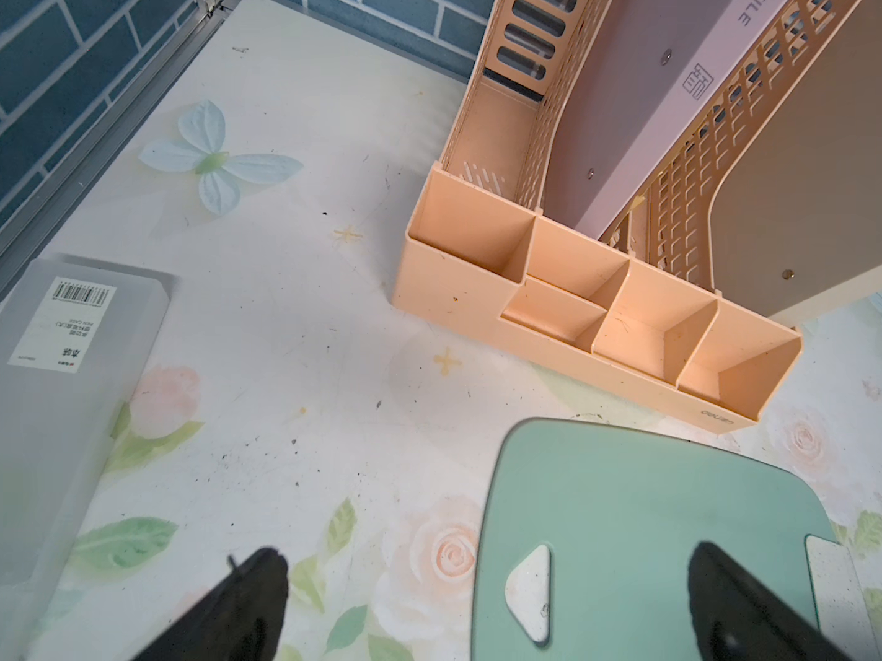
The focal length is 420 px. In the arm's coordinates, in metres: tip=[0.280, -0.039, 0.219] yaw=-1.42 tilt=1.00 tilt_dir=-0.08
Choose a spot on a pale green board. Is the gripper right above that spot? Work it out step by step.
Pale green board: pixel (620, 497)
Where the gripper would land: (378, 553)
Error right in the picture ≈ 0.188 m
Error up in the picture ≈ 0.037 m
Picture right, in the arm's axes = (cos(yaw), sin(yaw)) = (cos(-1.42), sin(-1.42)) = (0.150, -0.989)
Picture up, in the arm's axes = (-sin(yaw), cos(yaw)) = (0.989, 0.150)
Move = error right × picture right + error up × picture up = 0.188 × (0.150, -0.989) + 0.037 × (0.989, 0.150) = (0.065, -0.180) m
Target = tip + move = (0.280, -0.039) + (0.065, -0.180) = (0.345, -0.219) m
Length of the move = √(0.065² + (-0.180)²) = 0.191 m
Lined up (within 0.02 m)? 0.191 ≥ 0.02, so no
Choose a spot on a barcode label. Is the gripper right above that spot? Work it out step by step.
Barcode label: pixel (75, 293)
Where the gripper would land: (378, 553)
Error right in the picture ≈ -0.205 m
Error up in the picture ≈ 0.136 m
Picture right, in the arm's axes = (cos(yaw), sin(yaw)) = (cos(-1.42), sin(-1.42)) = (0.150, -0.989)
Picture up, in the arm's axes = (-sin(yaw), cos(yaw)) = (0.989, 0.150)
Move = error right × picture right + error up × picture up = -0.205 × (0.150, -0.989) + 0.136 × (0.989, 0.150) = (0.104, 0.223) m
Target = tip + move = (0.280, -0.039) + (0.104, 0.223) = (0.384, 0.184) m
Length of the move = √(0.104² + 0.223²) = 0.246 m
Lined up (within 0.02 m)? 0.246 ≥ 0.02, so no
